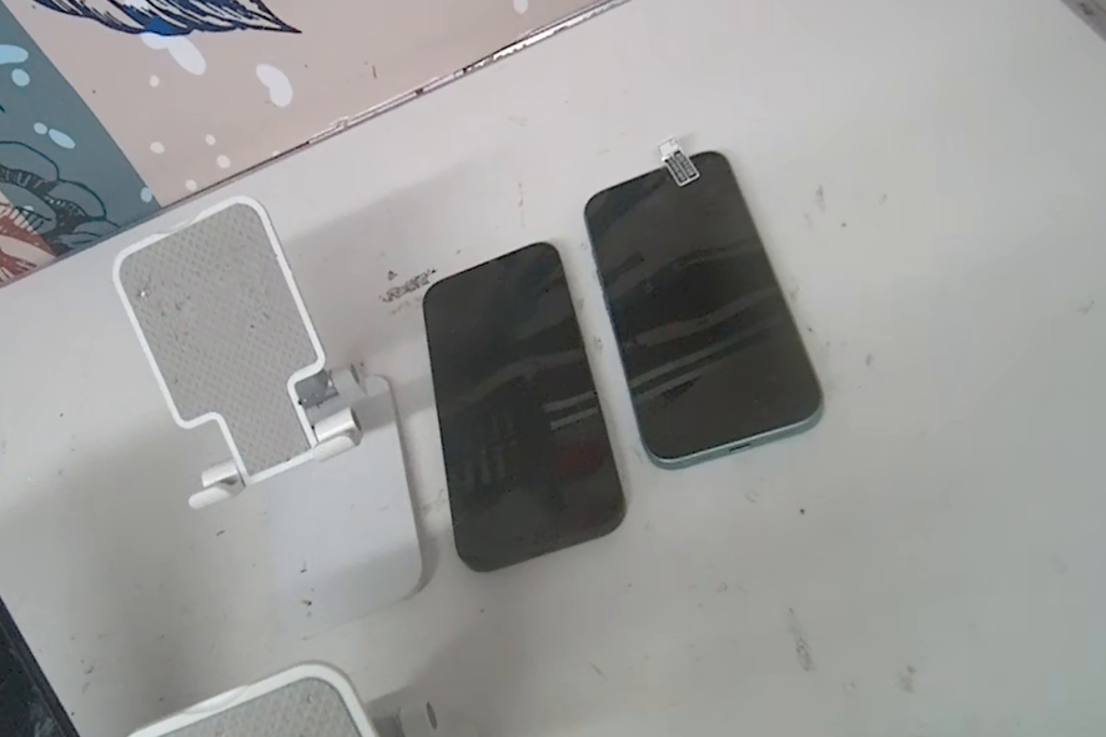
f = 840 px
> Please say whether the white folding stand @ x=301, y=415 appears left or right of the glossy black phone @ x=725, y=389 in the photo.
left
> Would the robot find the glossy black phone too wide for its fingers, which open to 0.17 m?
No.
